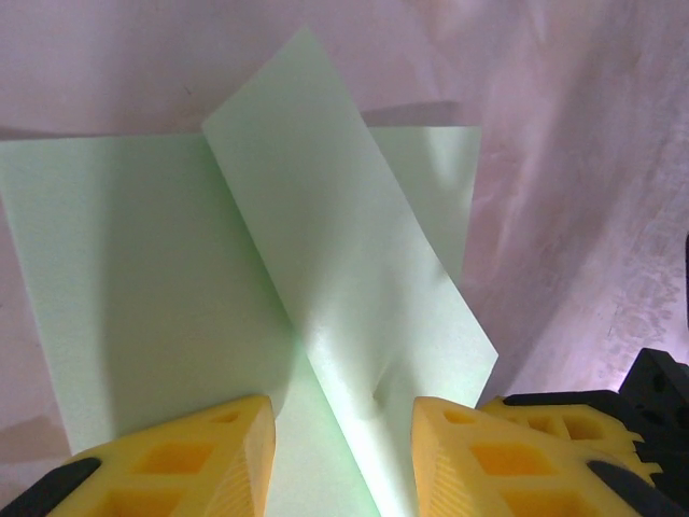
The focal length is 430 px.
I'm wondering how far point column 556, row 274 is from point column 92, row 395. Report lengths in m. 0.174 meters
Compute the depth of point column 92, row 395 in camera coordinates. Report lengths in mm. 69 millimeters
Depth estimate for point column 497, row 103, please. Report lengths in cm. 12.1 centimeters
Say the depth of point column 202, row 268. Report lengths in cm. 7.6 centimeters
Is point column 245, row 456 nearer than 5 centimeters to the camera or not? No
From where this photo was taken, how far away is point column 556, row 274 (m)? 0.179 meters
